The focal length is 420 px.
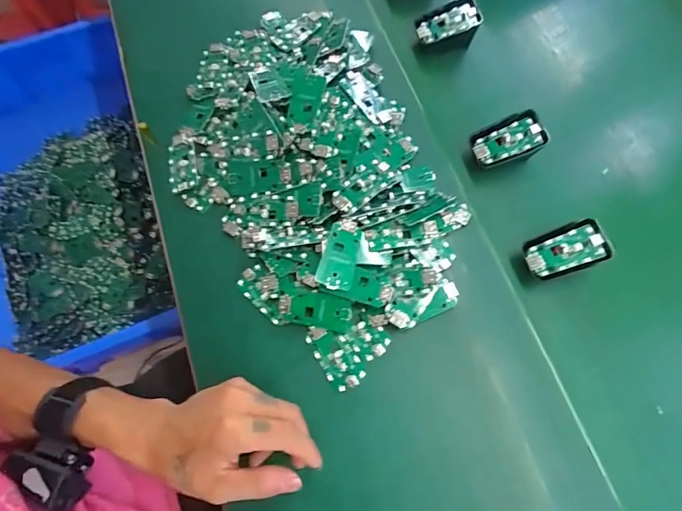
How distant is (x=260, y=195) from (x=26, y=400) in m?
0.257

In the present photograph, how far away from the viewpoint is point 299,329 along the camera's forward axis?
376mm

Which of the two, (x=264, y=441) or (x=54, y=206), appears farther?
(x=54, y=206)

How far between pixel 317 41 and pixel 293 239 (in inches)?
9.20

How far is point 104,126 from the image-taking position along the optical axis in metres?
0.887

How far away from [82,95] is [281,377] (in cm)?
84.2

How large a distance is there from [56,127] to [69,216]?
0.276 meters

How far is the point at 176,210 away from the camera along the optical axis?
0.422m

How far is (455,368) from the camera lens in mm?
359

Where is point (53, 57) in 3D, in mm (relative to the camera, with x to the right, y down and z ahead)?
(-597, -411, 874)

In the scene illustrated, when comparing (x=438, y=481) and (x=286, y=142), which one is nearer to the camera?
(x=438, y=481)

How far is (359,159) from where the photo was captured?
1.345 ft

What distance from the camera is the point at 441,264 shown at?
0.375 metres

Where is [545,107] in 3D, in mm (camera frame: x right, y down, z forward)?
(358, -259, 739)

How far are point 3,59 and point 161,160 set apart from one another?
72.0 cm

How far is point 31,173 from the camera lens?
0.816 metres

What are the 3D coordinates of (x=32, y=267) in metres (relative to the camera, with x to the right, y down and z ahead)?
(-0.548, 0.021, 0.748)

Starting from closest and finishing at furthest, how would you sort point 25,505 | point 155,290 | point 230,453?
point 230,453 < point 25,505 < point 155,290

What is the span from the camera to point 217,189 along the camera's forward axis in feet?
1.364

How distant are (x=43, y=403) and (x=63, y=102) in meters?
0.797

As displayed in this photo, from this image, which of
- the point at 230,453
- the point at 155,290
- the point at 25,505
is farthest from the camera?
the point at 155,290

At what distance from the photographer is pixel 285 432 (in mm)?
302

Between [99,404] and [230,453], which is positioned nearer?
[230,453]
